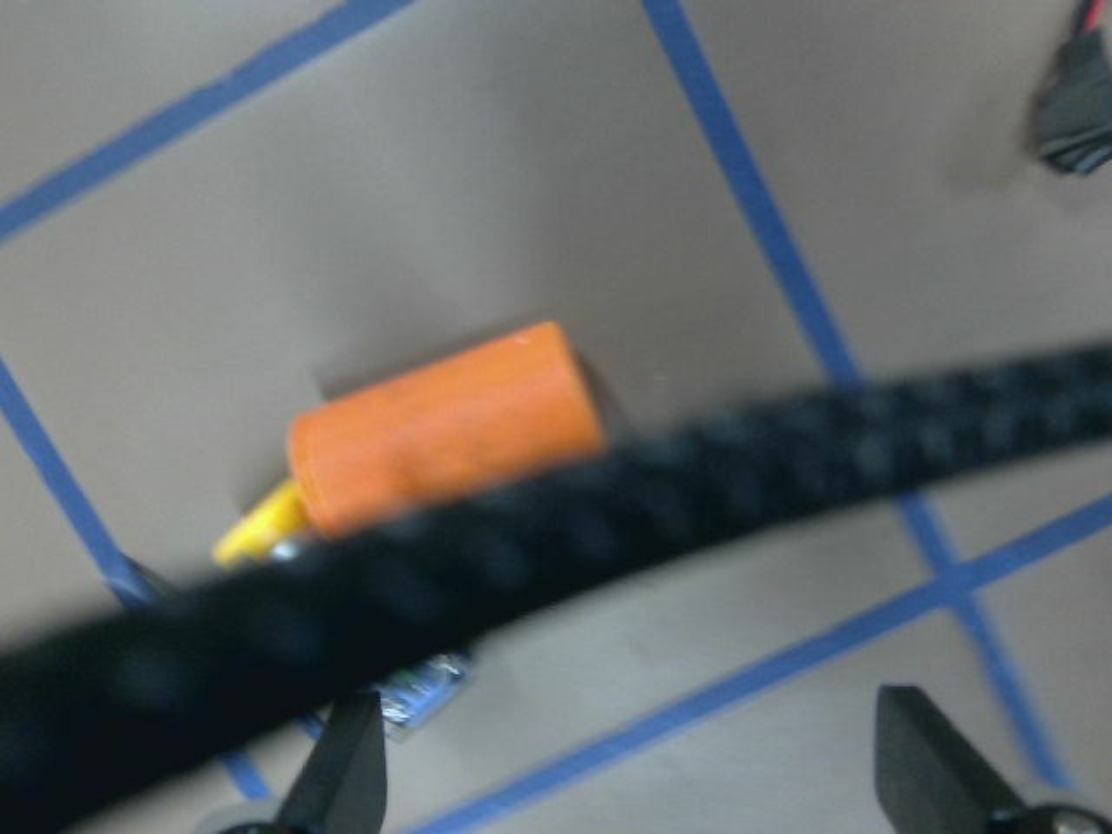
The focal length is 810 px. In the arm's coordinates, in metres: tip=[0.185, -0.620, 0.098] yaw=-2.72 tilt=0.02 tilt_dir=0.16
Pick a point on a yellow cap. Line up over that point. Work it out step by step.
Yellow cap: pixel (280, 516)
Where the gripper would land: (608, 562)
Offset right in the picture ≈ -0.094 m
Offset up in the picture ≈ 0.025 m
Picture right, in the arm's axes = (cos(yaw), sin(yaw)) = (cos(-2.72), sin(-2.72)) = (-0.912, -0.409)
Picture up, in the arm's axes = (-sin(yaw), cos(yaw)) = (0.409, -0.912)
Move = offset right · picture right + offset up · picture up = -0.094 · (-0.912, -0.409) + 0.025 · (0.409, -0.912) = (0.096, 0.016) m
Goal = tip + move = (0.185, -0.620) + (0.096, 0.016) = (0.281, -0.604) m
Length of the move = √(0.096² + 0.016²) = 0.097 m
Lined up to begin with (within 0.02 m)? 0.097 ≥ 0.02, so no
